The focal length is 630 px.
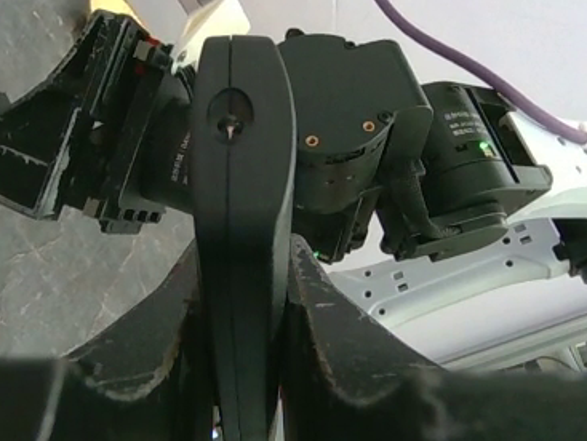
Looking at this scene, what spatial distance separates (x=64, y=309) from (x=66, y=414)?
16.76 inches

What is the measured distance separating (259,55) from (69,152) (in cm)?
22.3

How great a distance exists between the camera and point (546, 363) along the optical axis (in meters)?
0.921

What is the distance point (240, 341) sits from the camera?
0.308ft

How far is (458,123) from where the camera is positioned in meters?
0.307

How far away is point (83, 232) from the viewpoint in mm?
498

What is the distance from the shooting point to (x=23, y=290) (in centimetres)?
39.7

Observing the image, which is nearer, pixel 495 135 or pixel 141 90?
pixel 141 90

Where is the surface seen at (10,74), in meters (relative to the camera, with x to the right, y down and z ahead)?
(-0.223, -0.115, 0.473)

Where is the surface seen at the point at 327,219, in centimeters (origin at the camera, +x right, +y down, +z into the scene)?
(1.5, -0.1, 29.2)

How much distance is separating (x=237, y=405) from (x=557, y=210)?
336mm

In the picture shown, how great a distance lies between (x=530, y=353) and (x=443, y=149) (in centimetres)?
70.9

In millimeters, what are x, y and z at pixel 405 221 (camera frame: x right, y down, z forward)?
(52, 0, 299)

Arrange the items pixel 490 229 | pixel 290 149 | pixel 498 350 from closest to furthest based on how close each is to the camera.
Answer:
pixel 290 149 < pixel 490 229 < pixel 498 350

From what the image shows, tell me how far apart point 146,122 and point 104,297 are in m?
0.240

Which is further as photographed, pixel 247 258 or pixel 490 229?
pixel 490 229

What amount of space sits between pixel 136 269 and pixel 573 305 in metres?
0.647

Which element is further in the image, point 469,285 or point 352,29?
point 352,29

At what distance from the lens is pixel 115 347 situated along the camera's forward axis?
0.083 meters

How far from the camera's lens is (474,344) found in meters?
0.944

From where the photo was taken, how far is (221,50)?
8.1 centimetres

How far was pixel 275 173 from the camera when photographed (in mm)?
78

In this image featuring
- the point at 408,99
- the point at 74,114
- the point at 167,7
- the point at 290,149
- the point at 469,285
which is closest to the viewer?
the point at 290,149
